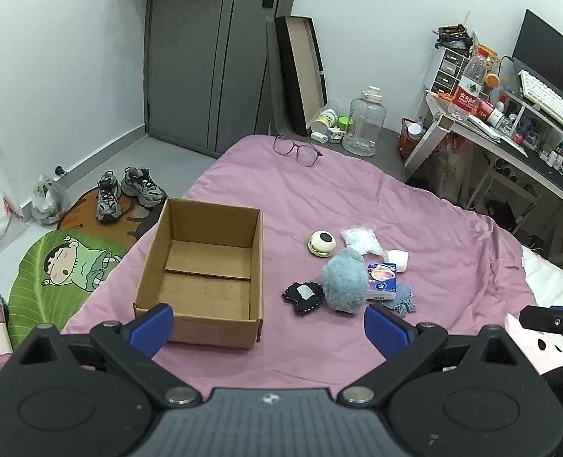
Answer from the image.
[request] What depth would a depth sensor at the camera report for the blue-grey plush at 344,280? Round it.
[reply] Roughly 45 centimeters from the viewpoint.
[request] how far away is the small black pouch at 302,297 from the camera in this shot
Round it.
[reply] Depth: 47 centimeters.
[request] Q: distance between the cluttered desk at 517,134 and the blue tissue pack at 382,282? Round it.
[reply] My estimate is 80 centimeters.
